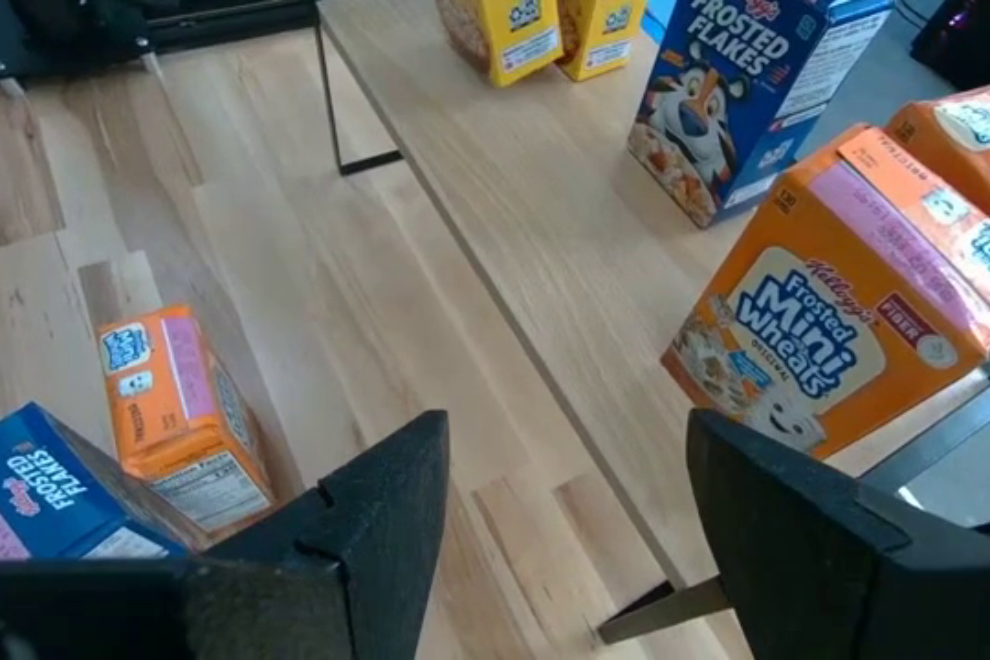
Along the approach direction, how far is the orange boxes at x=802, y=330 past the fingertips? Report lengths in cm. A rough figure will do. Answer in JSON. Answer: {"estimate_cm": 7}
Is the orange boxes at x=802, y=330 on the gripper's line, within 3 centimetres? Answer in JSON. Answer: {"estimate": false}
